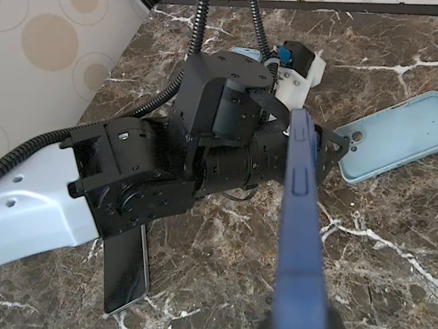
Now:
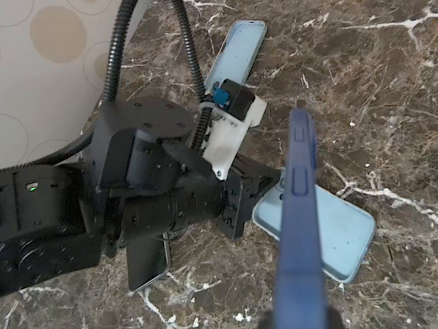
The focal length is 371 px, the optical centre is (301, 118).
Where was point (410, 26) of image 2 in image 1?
[400, 72]
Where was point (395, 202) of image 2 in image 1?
[377, 243]
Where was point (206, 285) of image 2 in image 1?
[184, 312]
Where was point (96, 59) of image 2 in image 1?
[87, 68]
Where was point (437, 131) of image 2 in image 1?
[420, 177]
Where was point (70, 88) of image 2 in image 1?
[57, 97]
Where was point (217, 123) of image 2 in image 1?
moved
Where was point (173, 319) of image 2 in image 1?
out of view
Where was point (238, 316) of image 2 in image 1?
out of view
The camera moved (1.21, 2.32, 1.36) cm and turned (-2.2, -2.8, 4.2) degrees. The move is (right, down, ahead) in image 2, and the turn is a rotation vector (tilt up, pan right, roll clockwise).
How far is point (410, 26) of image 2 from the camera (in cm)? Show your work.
Match in image 1: (400, 72)
Lens distortion: small, but non-square pixels can throw off triangulation
Estimated depth ~ 49.0 cm
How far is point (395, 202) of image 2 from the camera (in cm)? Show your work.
Match in image 1: (377, 243)
Lens distortion: small, but non-square pixels can throw off triangulation
Estimated depth ~ 40.2 cm
